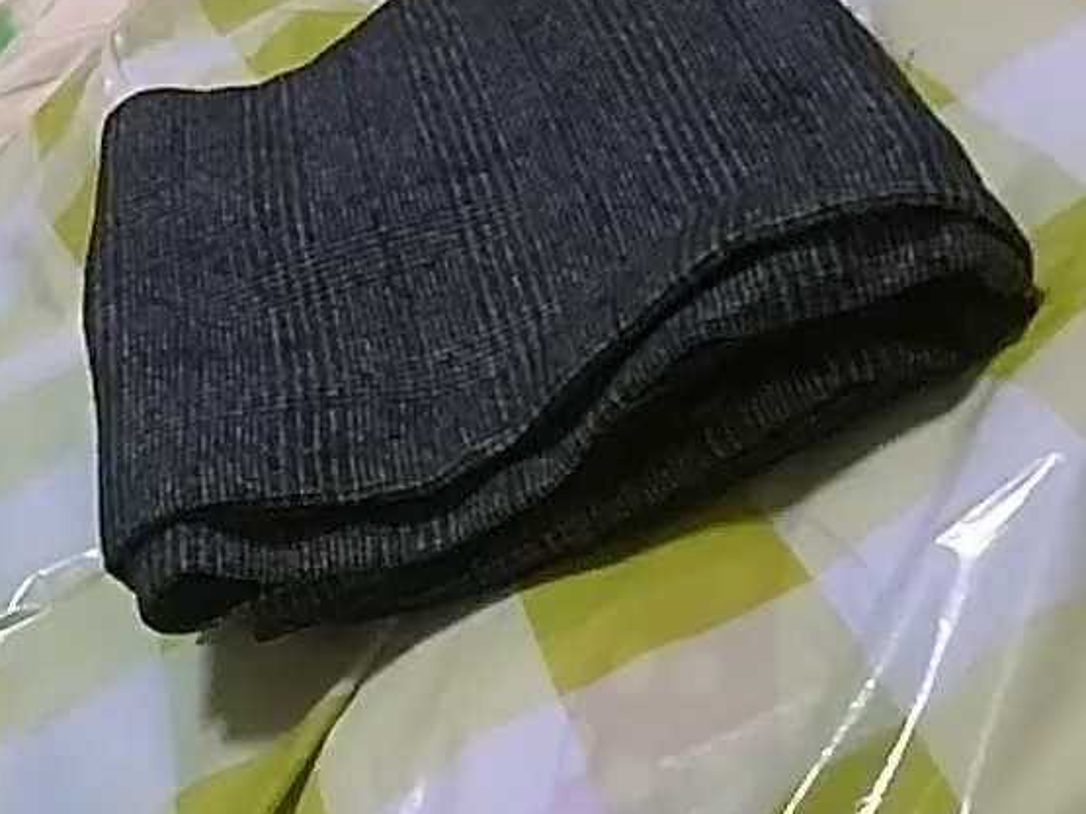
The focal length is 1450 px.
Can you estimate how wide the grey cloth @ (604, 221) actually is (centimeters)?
21.1 centimetres.
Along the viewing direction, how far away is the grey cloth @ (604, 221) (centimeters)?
35.2 centimetres.
